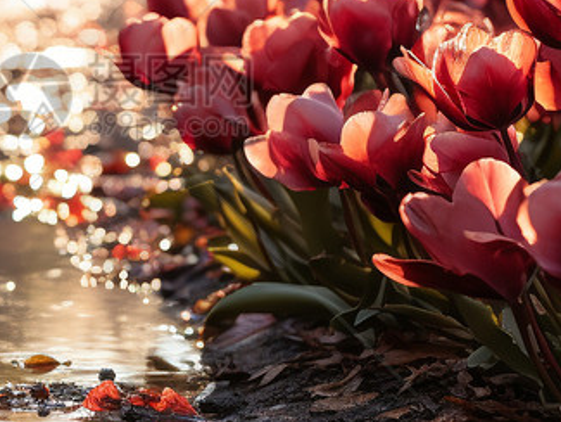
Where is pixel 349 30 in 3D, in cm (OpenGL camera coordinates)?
(14, 36, -408)

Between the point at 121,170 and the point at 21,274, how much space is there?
251 cm

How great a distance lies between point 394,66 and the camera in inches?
191

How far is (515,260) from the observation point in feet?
9.82

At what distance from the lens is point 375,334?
449cm

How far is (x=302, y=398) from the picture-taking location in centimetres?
435

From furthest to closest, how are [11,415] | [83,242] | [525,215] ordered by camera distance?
1. [83,242]
2. [11,415]
3. [525,215]

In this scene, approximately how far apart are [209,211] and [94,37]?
1093cm

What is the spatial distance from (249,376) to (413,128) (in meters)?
1.28

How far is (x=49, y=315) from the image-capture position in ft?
17.9

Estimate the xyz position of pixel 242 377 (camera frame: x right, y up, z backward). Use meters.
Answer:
(-0.09, -0.37, -4.59)

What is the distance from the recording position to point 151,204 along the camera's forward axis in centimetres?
651

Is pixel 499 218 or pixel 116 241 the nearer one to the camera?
pixel 499 218

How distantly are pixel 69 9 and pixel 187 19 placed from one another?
623 inches

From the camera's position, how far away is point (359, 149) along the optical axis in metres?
3.45

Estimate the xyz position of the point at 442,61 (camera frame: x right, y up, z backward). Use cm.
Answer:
(27, 25, -344)

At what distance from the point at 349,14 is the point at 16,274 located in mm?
2364

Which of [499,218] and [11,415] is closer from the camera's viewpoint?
[499,218]

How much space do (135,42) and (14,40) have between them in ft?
39.3

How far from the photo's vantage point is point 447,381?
4103 mm

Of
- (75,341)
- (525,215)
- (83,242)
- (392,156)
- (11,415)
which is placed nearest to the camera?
(525,215)

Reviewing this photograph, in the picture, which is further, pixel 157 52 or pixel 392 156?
pixel 157 52

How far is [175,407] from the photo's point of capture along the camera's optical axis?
4.31m
